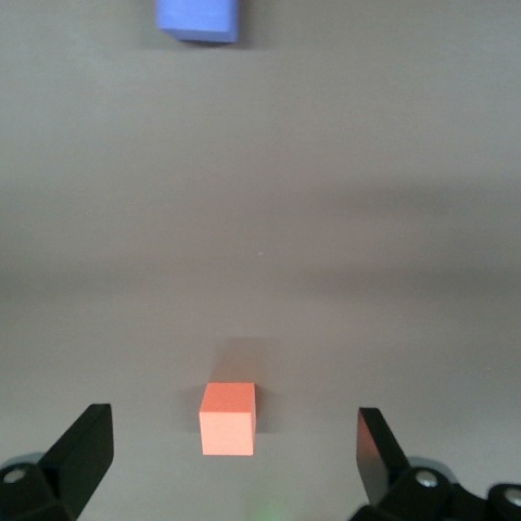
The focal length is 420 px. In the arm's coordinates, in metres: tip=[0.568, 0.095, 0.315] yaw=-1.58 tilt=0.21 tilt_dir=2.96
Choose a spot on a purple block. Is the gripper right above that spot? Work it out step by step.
Purple block: pixel (197, 18)
Spot straight below the gripper: (264, 224)
Offset right in the image ≈ -0.053 m
Offset up in the image ≈ 0.192 m
Image right, in the arm's axes = (cos(yaw), sin(yaw)) = (cos(-1.58), sin(-1.58)) = (-0.009, -1.000)
Image up, in the arm's axes = (-sin(yaw), cos(yaw)) = (1.000, -0.009)
Move = offset right × image right + offset up × image up = -0.053 × (-0.009, -1.000) + 0.192 × (1.000, -0.009) = (0.192, 0.051) m
Goal = tip + move = (0.568, 0.095) + (0.192, 0.051) = (0.760, 0.146) m
Length of the move = √(0.192² + 0.051²) = 0.199 m
Lined up (within 0.02 m)? 0.199 ≥ 0.02, so no
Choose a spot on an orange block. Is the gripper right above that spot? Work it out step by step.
Orange block: pixel (228, 419)
Spot straight below the gripper: (264, 224)
Offset right in the image ≈ -0.042 m
Offset up in the image ≈ -0.221 m
Image right, in the arm's axes = (cos(yaw), sin(yaw)) = (cos(-1.58), sin(-1.58)) = (-0.009, -1.000)
Image up, in the arm's axes = (-sin(yaw), cos(yaw)) = (1.000, -0.009)
Move = offset right × image right + offset up × image up = -0.042 × (-0.009, -1.000) + (-0.221) × (1.000, -0.009) = (-0.221, 0.044) m
Goal = tip + move = (0.568, 0.095) + (-0.221, 0.044) = (0.347, 0.139) m
Length of the move = √((-0.221)² + 0.044²) = 0.225 m
Lined up (within 0.02 m)? 0.225 ≥ 0.02, so no
